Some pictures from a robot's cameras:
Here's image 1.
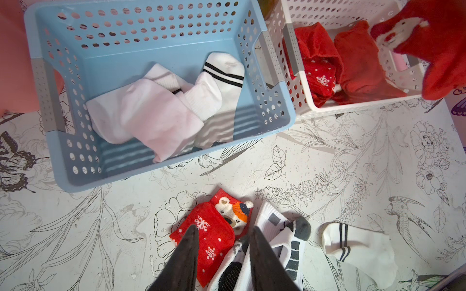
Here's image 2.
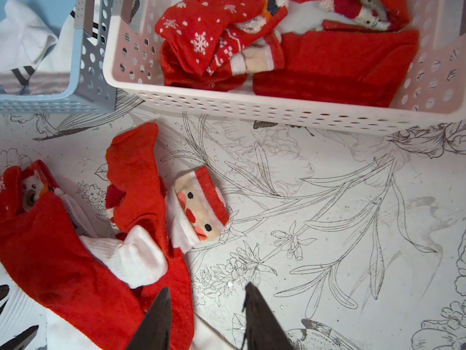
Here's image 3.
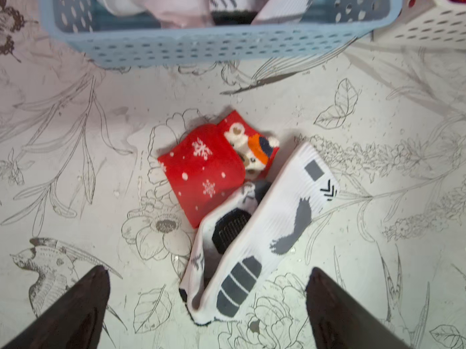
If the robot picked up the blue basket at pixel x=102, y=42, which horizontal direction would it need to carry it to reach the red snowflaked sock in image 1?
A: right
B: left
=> A
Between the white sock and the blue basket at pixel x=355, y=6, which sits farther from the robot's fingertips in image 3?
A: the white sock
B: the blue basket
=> B
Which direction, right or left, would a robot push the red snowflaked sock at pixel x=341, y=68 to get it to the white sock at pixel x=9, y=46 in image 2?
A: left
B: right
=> A
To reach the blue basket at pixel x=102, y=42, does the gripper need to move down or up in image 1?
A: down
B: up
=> B
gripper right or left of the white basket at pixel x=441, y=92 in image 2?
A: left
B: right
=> A
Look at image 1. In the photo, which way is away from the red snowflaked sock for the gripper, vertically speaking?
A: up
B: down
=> B
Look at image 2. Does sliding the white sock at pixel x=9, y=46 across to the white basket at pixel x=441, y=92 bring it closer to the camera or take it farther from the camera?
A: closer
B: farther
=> A
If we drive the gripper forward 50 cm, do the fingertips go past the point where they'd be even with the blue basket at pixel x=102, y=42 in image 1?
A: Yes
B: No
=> A
